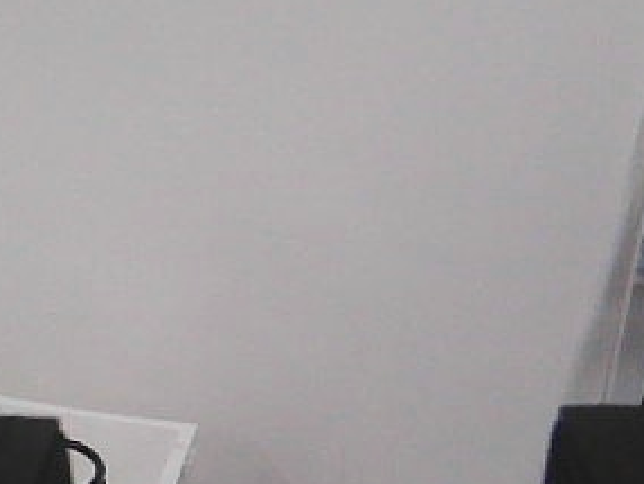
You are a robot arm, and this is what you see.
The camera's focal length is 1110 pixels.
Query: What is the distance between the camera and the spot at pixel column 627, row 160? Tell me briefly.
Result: 30.6 in, roughly.
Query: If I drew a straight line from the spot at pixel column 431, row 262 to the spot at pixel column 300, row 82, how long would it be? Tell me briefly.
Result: Best guess: 6.3 in.
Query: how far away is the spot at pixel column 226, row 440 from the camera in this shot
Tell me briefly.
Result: I'd say 33.7 in.
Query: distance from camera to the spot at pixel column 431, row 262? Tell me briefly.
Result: 31.8 in.
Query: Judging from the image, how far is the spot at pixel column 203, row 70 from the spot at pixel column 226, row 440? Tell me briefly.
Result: Around 11.1 in.
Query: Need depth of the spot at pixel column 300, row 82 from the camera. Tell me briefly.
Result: Roughly 30.8 in from the viewpoint.
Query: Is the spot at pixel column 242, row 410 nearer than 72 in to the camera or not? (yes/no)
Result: Yes.
